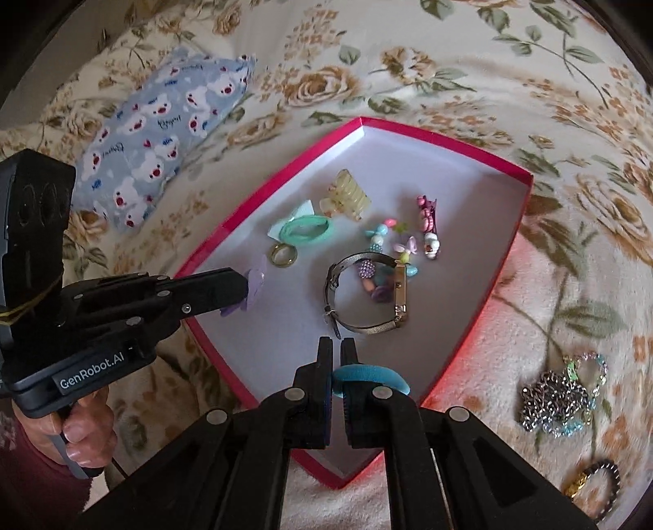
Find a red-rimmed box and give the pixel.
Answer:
(503, 251)

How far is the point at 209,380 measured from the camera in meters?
0.187

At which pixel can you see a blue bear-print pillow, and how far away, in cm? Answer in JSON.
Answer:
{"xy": [163, 126], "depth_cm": 38.4}

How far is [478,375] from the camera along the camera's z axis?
12.5 cm

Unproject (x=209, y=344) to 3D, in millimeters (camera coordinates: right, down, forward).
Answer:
(-90, 48, 164)

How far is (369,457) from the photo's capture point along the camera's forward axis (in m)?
0.114

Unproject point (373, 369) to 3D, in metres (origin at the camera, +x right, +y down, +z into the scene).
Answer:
(0.016, 0.035, 0.091)

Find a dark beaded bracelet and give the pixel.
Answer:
[600,485]

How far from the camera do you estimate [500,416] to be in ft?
0.348

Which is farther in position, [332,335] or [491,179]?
[491,179]

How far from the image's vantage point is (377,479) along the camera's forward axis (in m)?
0.109

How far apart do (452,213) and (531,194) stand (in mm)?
101

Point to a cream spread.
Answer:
[469,53]

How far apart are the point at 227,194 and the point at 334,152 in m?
0.165

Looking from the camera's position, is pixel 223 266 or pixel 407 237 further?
pixel 223 266

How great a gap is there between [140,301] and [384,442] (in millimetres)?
117

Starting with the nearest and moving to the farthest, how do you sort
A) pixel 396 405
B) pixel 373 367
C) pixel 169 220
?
pixel 396 405
pixel 373 367
pixel 169 220

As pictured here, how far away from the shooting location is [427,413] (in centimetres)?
7.2

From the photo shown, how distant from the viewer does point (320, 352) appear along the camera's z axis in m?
0.107

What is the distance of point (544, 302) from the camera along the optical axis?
0.440 ft

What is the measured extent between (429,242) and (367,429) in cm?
13.4
